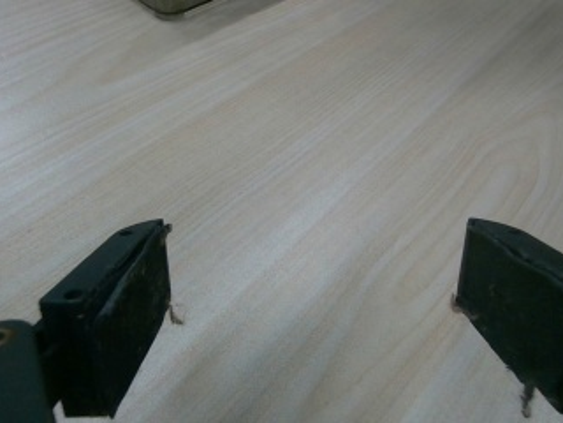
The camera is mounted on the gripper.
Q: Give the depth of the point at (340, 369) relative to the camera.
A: It's roughly 12.8 centimeters from the lens.
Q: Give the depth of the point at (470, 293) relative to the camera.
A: It's roughly 9.1 centimeters from the lens.
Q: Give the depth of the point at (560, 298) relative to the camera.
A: It's roughly 6.5 centimeters from the lens.
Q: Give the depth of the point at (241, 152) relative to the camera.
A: It's roughly 17.7 centimeters from the lens.
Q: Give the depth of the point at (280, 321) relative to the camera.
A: It's roughly 13.5 centimeters from the lens.
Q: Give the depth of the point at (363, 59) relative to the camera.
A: It's roughly 22.8 centimeters from the lens.
